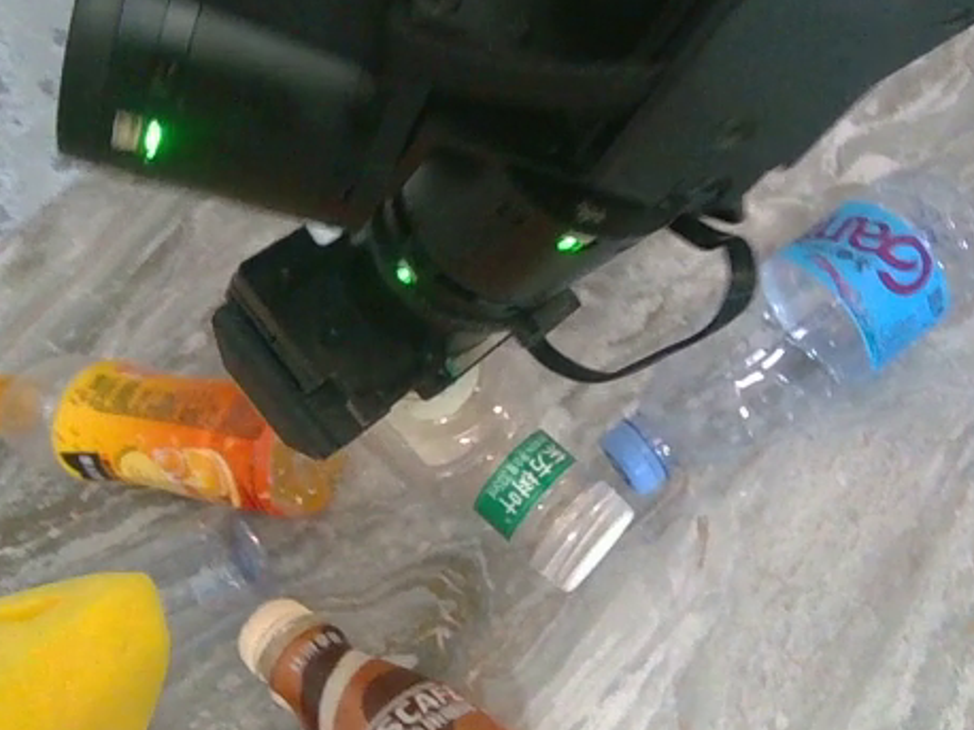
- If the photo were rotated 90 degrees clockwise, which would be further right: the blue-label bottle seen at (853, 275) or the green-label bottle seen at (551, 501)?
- the blue-label bottle
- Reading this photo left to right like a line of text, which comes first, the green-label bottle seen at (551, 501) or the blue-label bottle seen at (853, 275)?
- the green-label bottle
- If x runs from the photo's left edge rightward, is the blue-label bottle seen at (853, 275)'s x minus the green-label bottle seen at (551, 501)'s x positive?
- yes
